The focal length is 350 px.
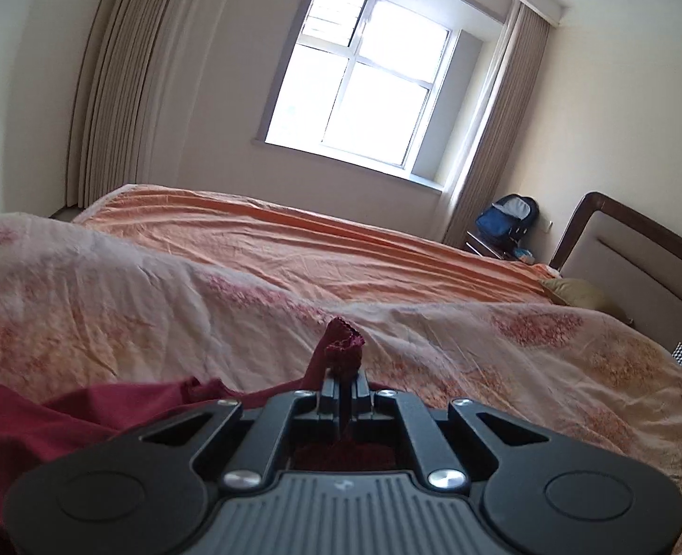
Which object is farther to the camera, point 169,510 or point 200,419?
point 200,419

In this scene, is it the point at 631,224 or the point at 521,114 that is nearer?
the point at 631,224

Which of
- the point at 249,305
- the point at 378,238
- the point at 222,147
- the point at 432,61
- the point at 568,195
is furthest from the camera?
the point at 432,61

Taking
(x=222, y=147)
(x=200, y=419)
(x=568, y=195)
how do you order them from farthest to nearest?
(x=222, y=147)
(x=568, y=195)
(x=200, y=419)

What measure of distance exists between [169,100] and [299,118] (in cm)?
97.2

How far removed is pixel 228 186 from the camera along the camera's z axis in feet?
7.510

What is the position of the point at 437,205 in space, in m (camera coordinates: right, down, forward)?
(0.792, -0.599, 2.771)

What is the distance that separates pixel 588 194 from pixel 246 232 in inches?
72.76

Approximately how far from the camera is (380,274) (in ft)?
3.324

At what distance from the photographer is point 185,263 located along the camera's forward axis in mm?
435

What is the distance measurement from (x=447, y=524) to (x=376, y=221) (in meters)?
2.714

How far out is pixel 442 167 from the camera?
300.8 centimetres

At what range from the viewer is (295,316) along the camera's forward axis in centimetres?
41.6

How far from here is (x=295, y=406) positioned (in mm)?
94

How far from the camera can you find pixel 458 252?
144.5 cm

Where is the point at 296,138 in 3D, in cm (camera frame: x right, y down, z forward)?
(-33.1, -103.6, 244.8)

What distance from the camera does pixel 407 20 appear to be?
2.410 metres

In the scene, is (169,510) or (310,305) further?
(310,305)

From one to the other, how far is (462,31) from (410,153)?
1351mm

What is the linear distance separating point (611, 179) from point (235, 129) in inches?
94.52

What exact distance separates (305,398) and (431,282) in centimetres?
100.9

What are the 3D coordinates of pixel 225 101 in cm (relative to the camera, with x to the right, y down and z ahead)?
(-77.0, -118.2, 203.3)

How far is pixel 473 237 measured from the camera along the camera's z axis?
7.321 ft
